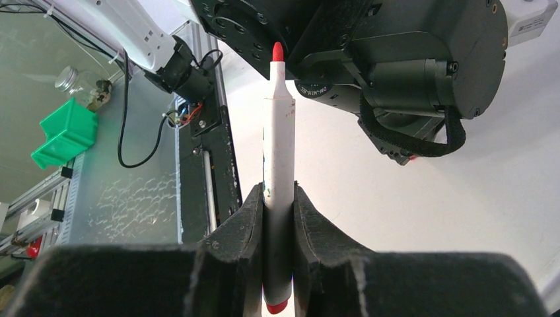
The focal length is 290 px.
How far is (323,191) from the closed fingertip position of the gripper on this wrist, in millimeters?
240

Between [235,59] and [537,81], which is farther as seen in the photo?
[235,59]

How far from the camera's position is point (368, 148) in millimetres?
373

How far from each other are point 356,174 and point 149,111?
0.54 meters

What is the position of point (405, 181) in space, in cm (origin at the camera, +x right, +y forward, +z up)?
(14.5, 33.3, -2.7)

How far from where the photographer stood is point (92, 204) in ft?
2.13

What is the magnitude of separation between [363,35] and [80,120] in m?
0.84

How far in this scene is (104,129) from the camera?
765 millimetres

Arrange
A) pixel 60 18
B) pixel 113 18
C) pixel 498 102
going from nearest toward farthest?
1. pixel 498 102
2. pixel 113 18
3. pixel 60 18

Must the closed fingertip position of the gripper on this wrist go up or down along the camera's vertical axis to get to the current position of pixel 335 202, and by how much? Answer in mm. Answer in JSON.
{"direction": "down", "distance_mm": 39}

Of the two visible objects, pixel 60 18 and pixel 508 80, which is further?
pixel 60 18

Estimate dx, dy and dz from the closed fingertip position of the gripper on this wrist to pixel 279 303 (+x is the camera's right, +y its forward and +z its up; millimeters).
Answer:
(0, -36, -41)

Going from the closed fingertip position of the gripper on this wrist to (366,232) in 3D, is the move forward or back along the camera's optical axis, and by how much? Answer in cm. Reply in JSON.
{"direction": "forward", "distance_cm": 18.3}

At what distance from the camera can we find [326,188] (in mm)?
380

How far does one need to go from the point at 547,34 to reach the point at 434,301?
43.4cm

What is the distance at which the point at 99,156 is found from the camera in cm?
72.2

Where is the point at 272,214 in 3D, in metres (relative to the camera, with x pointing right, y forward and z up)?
(-0.004, 0.112, -0.022)

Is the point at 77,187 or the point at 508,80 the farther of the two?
the point at 77,187

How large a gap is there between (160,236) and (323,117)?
347 mm

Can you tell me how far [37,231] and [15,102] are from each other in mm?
959

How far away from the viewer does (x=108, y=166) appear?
2.230 ft

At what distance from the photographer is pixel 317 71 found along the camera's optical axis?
0.18 metres

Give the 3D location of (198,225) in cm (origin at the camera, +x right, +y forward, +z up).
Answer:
(-13.7, 46.4, -10.9)

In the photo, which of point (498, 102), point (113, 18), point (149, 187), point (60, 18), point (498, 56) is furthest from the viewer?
point (60, 18)

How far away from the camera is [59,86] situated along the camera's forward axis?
75.1 cm

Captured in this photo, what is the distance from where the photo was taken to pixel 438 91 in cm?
13.5

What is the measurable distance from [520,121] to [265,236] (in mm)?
328
